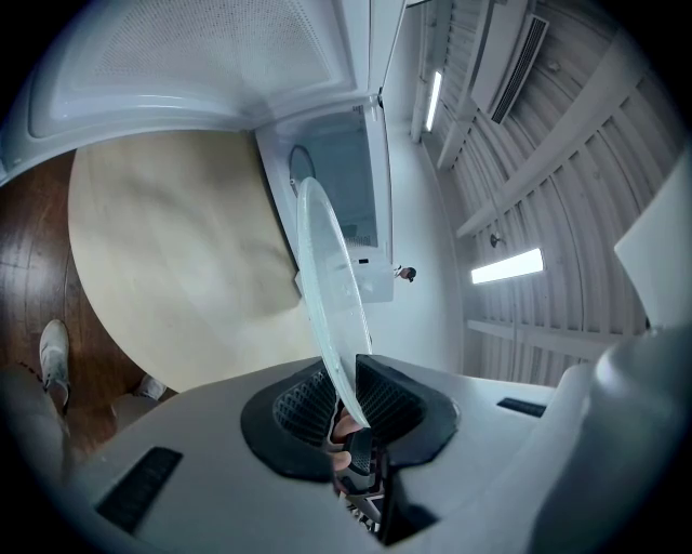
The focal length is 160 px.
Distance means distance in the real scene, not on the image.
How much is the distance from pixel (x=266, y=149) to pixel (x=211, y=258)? 23 centimeters
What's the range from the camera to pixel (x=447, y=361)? 258 centimeters
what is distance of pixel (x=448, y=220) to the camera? 285 centimeters
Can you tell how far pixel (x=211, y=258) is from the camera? 19 centimeters
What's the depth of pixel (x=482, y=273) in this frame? 174 centimeters
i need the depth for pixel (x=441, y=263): 280 centimeters
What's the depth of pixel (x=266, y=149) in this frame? 25 centimeters
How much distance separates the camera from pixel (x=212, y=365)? 17 centimeters
